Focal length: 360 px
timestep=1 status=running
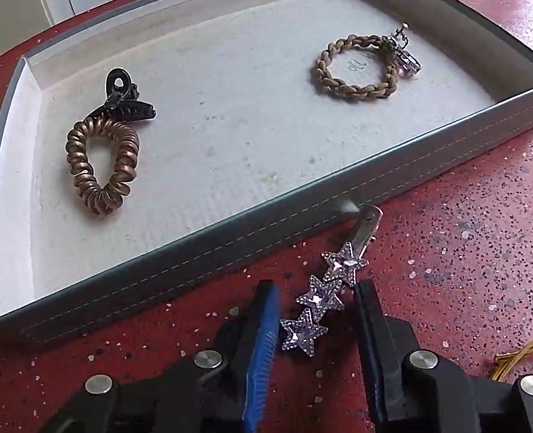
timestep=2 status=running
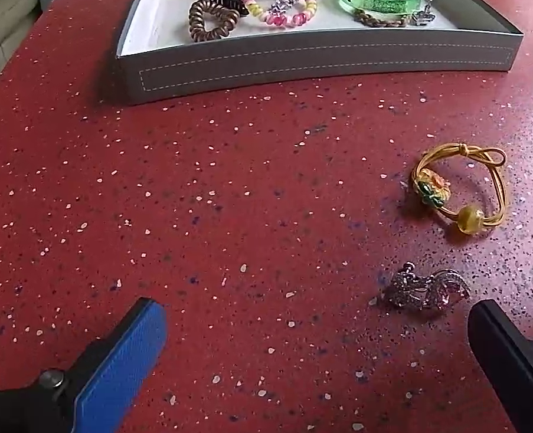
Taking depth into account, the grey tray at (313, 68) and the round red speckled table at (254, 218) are 110 millimetres apart.
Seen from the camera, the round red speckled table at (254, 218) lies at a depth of 164 millimetres.
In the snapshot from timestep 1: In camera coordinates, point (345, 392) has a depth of 111 millimetres.
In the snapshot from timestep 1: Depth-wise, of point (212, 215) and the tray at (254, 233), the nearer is the tray at (254, 233).
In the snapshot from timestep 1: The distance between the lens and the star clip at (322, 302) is 126 millimetres.
